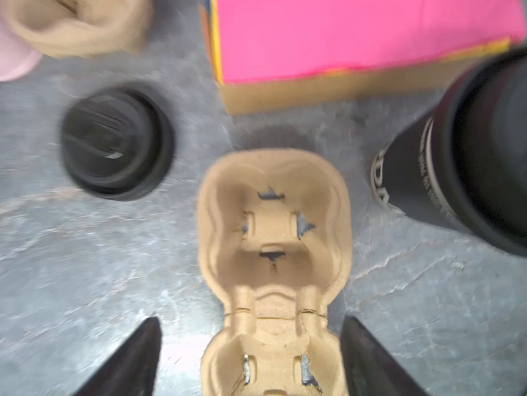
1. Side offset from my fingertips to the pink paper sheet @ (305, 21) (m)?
Right 0.039 meters
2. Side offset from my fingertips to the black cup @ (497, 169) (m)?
Right 0.097 meters
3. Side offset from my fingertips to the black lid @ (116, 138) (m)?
Left 0.104 meters
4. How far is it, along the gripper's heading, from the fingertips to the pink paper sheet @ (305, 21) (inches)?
~5.8 inches
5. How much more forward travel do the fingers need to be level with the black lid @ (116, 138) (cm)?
~13.0 centimeters
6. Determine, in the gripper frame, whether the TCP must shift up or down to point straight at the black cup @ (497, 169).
Up
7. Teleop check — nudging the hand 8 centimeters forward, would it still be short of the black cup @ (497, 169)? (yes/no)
No
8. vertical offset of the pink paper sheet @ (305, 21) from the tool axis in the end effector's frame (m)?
Up 0.106 meters
